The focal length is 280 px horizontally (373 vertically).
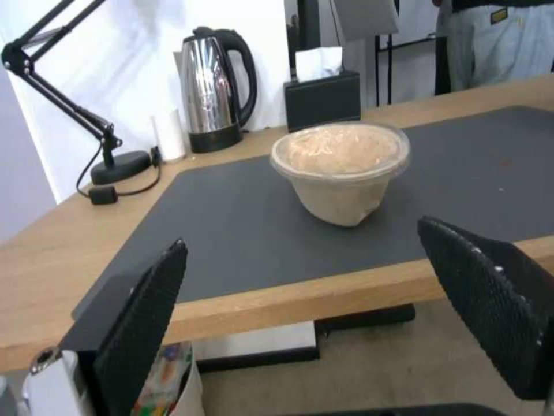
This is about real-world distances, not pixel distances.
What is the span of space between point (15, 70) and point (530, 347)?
87.3 cm

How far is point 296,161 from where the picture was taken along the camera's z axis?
39.9cm

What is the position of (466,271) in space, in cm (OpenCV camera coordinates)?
(6.3, 1.5, 9.3)

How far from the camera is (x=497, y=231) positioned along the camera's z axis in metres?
0.279

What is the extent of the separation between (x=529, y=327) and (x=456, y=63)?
1493 mm

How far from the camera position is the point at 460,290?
0.097m

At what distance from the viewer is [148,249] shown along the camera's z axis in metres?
0.375

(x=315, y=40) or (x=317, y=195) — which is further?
(x=315, y=40)

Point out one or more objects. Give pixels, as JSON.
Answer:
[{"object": "bowl", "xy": [340, 168]}]

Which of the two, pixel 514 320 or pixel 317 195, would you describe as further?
pixel 317 195

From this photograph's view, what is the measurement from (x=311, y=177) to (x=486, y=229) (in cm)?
18.2

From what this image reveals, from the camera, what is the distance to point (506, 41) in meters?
1.069

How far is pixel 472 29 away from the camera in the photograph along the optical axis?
1.143m

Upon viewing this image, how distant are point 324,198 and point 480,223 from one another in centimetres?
16.4

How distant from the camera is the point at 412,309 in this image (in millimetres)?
1267

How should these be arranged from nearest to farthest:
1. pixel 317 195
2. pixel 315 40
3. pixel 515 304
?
pixel 515 304 < pixel 317 195 < pixel 315 40

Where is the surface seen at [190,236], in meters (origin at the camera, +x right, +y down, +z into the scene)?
(-0.118, 0.025, 0.383)

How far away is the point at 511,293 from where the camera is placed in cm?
7.5
